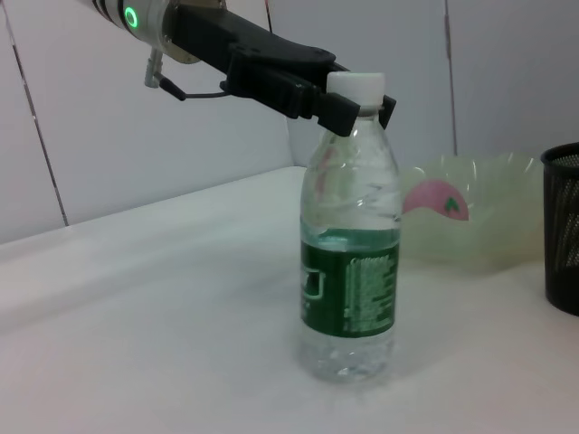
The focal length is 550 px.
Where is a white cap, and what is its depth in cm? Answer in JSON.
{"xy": [365, 89], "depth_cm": 30.1}
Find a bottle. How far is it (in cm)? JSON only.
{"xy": [350, 192], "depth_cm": 30.8}
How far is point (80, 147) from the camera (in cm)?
83.9
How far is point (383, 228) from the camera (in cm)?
31.2
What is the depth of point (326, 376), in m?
0.351
